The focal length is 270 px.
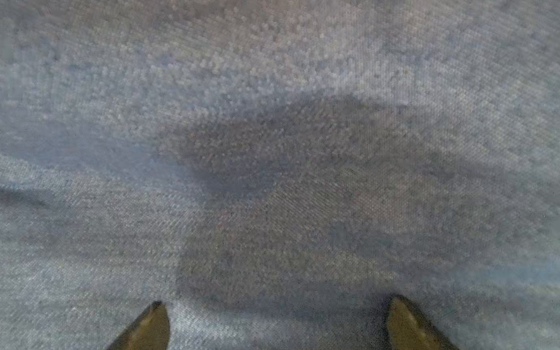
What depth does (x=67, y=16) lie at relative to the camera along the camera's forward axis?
0.297 feet

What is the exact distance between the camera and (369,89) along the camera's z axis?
0.090m

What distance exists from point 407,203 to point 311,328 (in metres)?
0.055

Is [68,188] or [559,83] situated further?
[68,188]

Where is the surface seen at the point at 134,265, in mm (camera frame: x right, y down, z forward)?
(-56, 32, 107)

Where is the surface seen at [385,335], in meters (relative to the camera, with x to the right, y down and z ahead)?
(0.037, 0.053, 0.101)

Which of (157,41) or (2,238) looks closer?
(157,41)

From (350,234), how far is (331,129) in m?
0.036

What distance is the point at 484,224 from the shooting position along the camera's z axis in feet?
0.309

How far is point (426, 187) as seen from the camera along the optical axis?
0.097 meters

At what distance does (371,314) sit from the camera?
101 millimetres

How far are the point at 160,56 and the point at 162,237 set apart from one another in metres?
0.062

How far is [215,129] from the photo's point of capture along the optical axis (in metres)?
0.097

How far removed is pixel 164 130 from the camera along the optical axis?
3.78 inches

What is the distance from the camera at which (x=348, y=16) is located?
8.9 centimetres

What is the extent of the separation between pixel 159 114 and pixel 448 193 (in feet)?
0.340

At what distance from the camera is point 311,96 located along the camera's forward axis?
93 millimetres

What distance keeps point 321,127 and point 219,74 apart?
0.130ft

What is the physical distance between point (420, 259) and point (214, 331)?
7.8cm

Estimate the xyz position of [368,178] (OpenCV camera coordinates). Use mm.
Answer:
(31, 1, 99)
